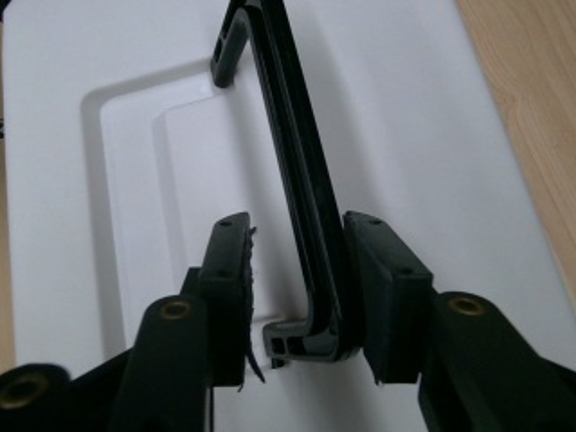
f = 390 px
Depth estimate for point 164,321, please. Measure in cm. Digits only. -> 6.4
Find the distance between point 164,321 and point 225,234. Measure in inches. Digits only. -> 1.2
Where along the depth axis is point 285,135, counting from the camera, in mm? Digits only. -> 95
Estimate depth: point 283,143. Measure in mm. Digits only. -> 95
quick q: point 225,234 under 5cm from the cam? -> nope
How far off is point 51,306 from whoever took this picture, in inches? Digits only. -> 6.1
